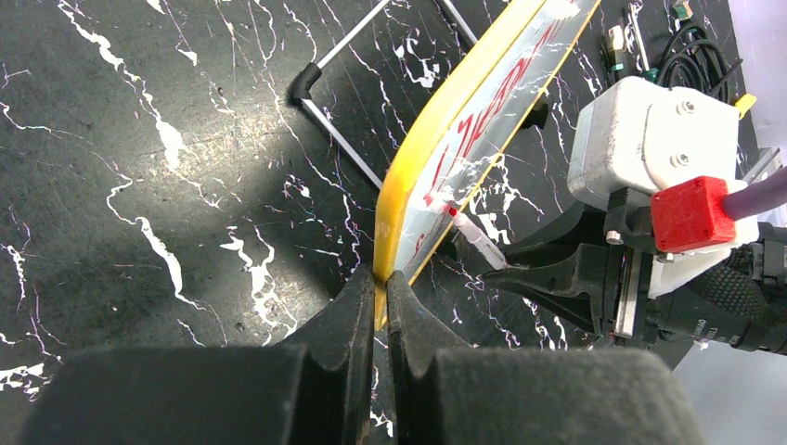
Which of the thin metal rod at (310, 106) or the marker at (498, 257) sits with a smaller gap to the image's lower border?
The marker
If you pan a magnifier upward starting at the photo's bottom edge, which of the marker at (498, 257) or the thin metal rod at (310, 106) does it pass over first?
The marker
Is the statement 'the marker at (498, 257) is to the right of the gripper, as the camera sees it' true or false?
True
Which side of the thin metal rod at (310, 106), right or left in the camera view, faces away from the marker at (498, 257)?
Left
